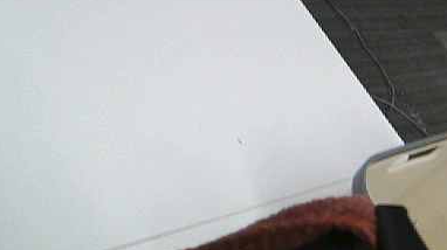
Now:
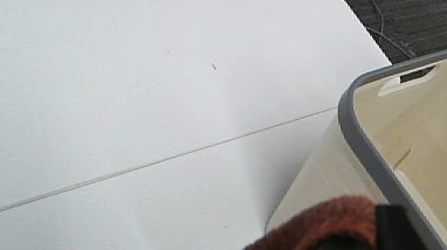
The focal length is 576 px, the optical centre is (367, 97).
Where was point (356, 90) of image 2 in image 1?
[368, 168]
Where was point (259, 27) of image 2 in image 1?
[281, 105]
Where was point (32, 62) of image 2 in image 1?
[83, 137]
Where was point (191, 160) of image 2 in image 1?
[218, 227]
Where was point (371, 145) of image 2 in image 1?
hidden
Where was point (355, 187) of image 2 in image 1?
out of view
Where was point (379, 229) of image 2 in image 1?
on the gripper
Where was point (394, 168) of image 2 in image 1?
hidden
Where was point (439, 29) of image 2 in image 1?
out of view
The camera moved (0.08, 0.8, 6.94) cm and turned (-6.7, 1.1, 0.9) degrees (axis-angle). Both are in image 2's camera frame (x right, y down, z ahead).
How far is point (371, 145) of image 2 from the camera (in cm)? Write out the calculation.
In image 1: hidden, so can't triangulate
Depth by eye ≈ 42.3 cm
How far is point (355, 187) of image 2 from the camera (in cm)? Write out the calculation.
In image 1: out of view, so can't triangulate
Depth by eye ≈ 44.7 cm
